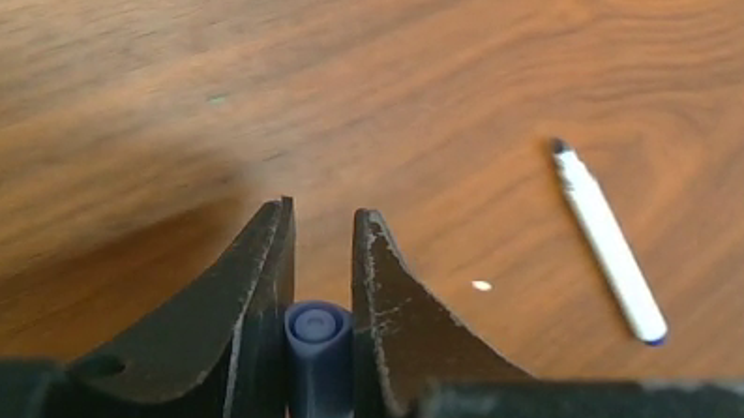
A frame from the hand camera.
fingertip-nearest of the white pen located at column 583, row 194, the blue cap located at column 317, row 325: The blue cap
